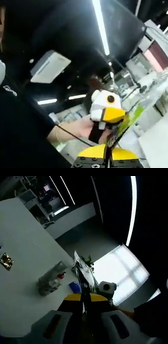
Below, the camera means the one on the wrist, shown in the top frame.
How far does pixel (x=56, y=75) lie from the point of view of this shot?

354.4 centimeters

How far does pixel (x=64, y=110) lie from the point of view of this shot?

608.0 centimeters

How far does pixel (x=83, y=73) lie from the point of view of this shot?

504.5 centimeters

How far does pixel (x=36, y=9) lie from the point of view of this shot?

164.8 centimeters

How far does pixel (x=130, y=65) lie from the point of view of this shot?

489.7 centimeters

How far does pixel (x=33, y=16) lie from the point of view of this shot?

174.7 centimeters

